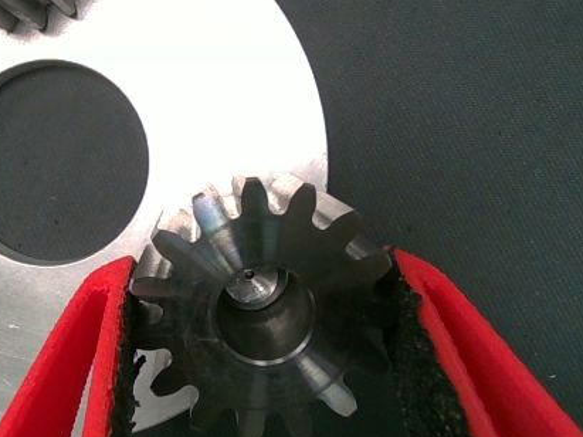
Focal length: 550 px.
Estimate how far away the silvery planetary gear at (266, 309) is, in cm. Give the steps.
True size ≈ 3.8 cm
Edge pixels: (143, 323), (384, 297)
Apparent size = √((384 - 143)² + (323 - 297)²) = 242 px
Distance from the camera = focal length · true size / apparent size = 550 · 3.8 / 242 = 8.6 cm
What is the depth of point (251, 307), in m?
0.09
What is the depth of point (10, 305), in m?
0.13
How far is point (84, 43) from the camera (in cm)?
13.5
